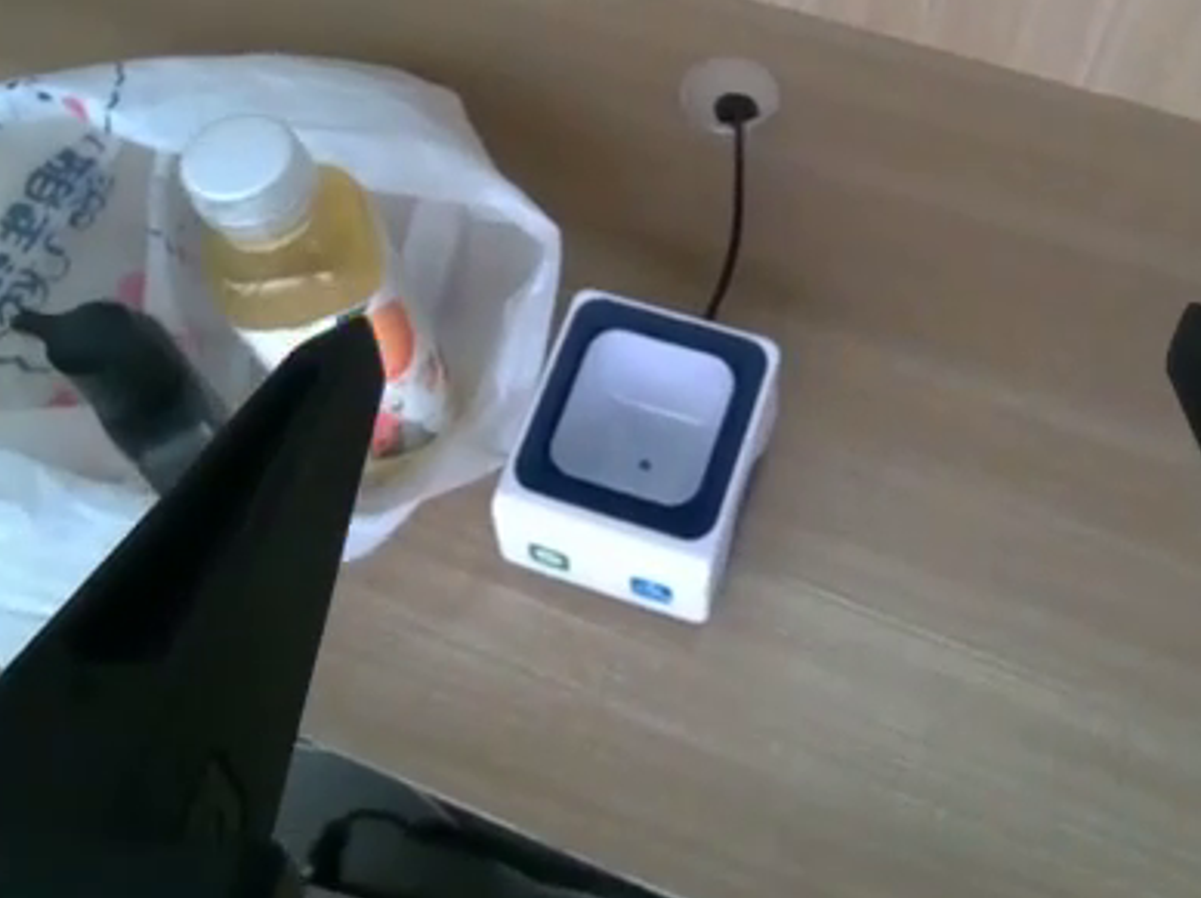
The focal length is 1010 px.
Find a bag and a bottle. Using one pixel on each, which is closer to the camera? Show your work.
Bag: at (26, 214), depth ≈ 49.6 cm
Bottle: at (301, 248), depth ≈ 34.3 cm
Depths: 34.3 < 49.6
Closer to the camera: bottle
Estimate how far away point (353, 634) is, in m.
0.435
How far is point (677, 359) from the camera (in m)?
0.428
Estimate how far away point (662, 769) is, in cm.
41.2
